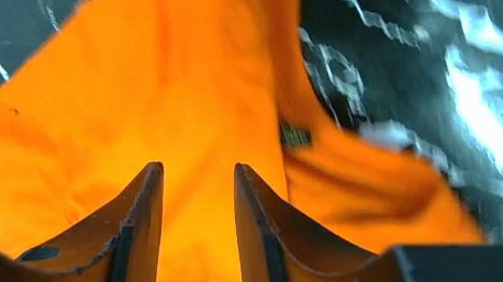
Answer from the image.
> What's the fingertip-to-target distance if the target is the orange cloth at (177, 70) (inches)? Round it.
Looks like 3 inches.
